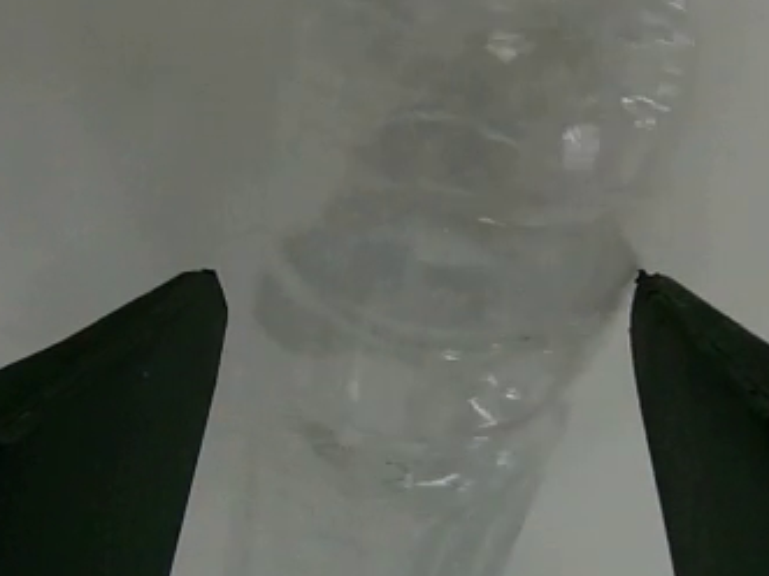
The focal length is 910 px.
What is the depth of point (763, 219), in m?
0.18
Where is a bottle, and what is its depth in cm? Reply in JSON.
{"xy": [493, 42], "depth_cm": 16.6}
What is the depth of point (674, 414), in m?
0.12
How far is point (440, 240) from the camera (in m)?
0.19
